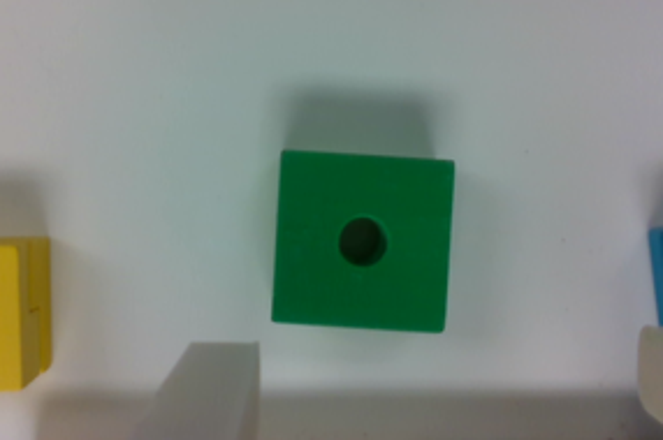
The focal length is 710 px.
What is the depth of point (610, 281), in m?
0.273
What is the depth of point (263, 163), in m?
0.272
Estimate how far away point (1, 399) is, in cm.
27.3
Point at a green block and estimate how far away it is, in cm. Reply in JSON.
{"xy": [362, 221], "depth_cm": 26.1}
